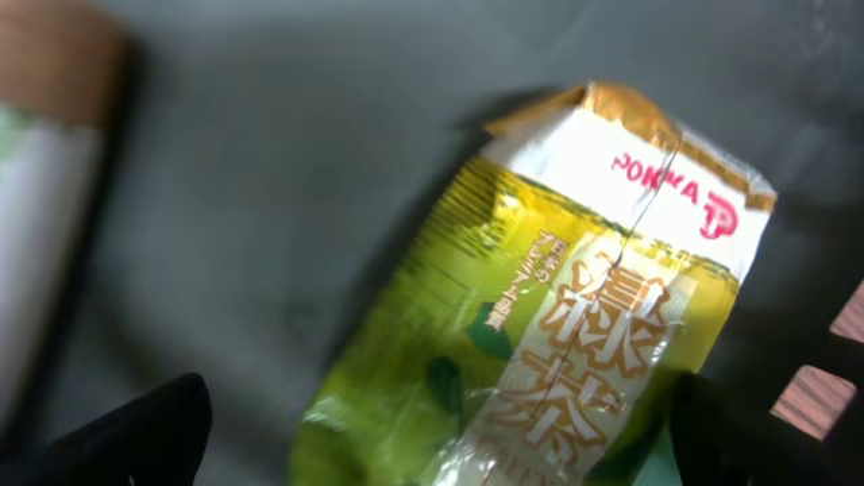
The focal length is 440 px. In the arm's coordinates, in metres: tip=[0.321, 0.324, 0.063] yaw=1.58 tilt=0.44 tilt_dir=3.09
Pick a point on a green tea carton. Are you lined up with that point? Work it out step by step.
Green tea carton: at (567, 297)
Where the gripper would land: (429, 399)
Error right in the image ≈ 0.027 m
Error up in the image ≈ 0.024 m
Image right, in the arm's axes = (cos(yaw), sin(yaw)) = (cos(1.58), sin(1.58)) = (-0.009, 1.000)
Image up, in the arm's axes = (-sin(yaw), cos(yaw)) = (-1.000, -0.009)
Move = error right × image right + error up × image up = 0.027 × (-0.009, 1.000) + 0.024 × (-1.000, -0.009) = (-0.024, 0.027) m
Goal = tip + move = (0.321, 0.324) + (-0.024, 0.027) = (0.297, 0.351) m
Length of the move = √((-0.024)² + 0.027²) = 0.036 m
Lined up (within 0.02 m)? 0.036 ≥ 0.02, so no
